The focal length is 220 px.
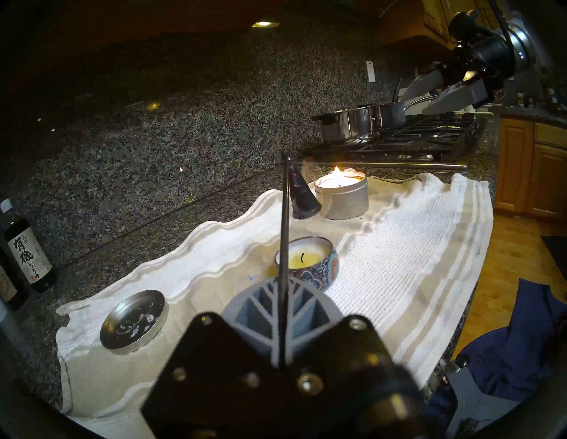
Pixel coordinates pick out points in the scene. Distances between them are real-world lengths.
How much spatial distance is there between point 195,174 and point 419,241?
56.2cm

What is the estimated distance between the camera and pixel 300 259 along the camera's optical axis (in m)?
0.21

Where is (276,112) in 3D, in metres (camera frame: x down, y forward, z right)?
(-0.378, 0.729, -0.020)

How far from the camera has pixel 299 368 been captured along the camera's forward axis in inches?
2.12

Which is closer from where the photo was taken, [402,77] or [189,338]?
[189,338]

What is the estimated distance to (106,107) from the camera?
41.7 cm

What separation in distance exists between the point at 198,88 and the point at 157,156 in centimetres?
22.1

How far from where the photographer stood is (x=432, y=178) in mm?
337

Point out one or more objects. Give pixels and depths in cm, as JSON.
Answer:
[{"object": "snuffer cone", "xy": [301, 195], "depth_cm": 20.5}]

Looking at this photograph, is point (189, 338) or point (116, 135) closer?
point (189, 338)

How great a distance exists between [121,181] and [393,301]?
0.59 m

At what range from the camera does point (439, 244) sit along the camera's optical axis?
21.6 centimetres

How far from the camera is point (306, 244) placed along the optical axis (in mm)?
226

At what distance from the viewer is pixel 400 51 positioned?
3.922 ft

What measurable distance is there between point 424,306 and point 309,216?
0.13m

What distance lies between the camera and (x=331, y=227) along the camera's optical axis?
0.30m

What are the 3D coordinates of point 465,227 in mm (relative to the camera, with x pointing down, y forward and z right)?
(8, 225, 212)

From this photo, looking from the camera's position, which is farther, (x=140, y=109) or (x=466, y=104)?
(x=140, y=109)
